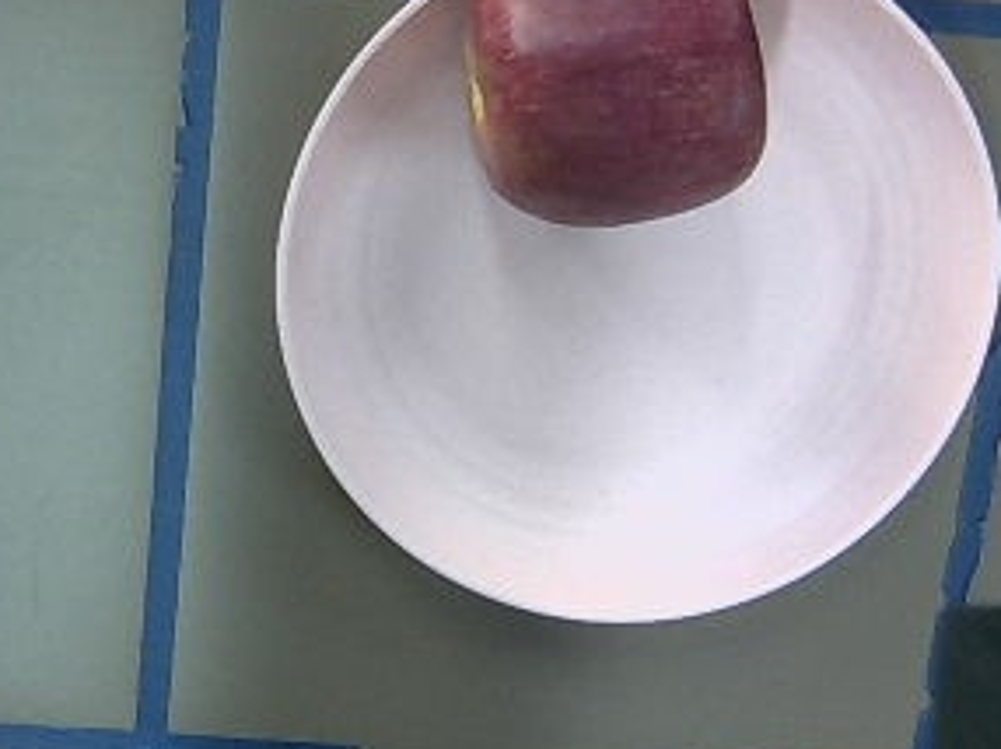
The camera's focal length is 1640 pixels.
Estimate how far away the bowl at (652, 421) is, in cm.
44.6
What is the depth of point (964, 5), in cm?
45.7
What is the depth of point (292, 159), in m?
0.46
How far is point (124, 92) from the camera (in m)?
0.46
